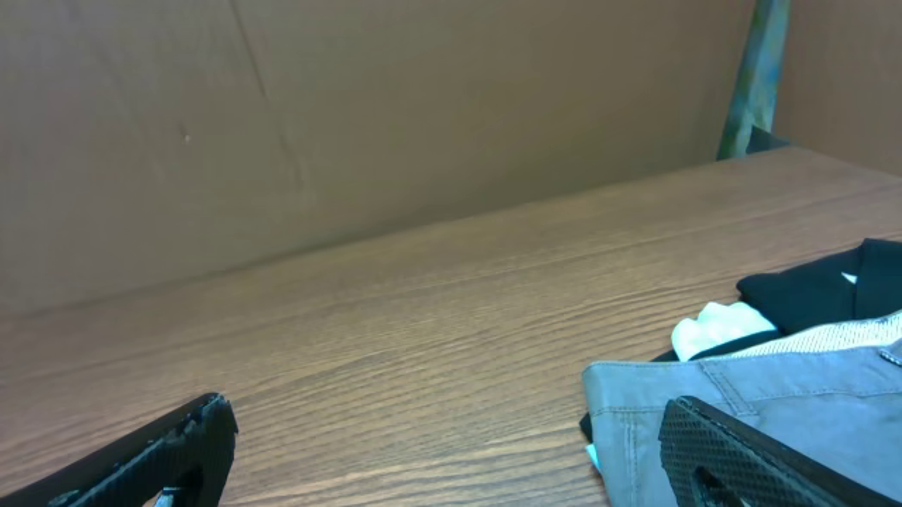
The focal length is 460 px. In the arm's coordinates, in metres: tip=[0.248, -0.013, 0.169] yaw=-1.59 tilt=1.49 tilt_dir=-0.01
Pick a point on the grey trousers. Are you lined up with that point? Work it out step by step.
Grey trousers: at (819, 399)
Spot straight below the gripper: below the image
Gap right in the image ≈ 0.180 m
Gap up in the image ≈ 0.115 m
Image right, in the arm's axes = (cos(yaw), sin(yaw)) = (cos(-1.59), sin(-1.59)) = (-0.019, -1.000)
Image up, in the arm's axes = (-sin(yaw), cos(yaw)) = (1.000, -0.019)
Move = gap right * image right + gap up * image up = 0.180 * (-0.019, -1.000) + 0.115 * (1.000, -0.019) = (0.112, -0.182) m
New position = tip + move = (0.248, -0.013) + (0.112, -0.182) = (0.360, -0.195) m
Length of the move = sqrt(0.112^2 + (-0.182)^2) = 0.214 m
Lined up (within 0.02 m)? 0.214 >= 0.02, so no
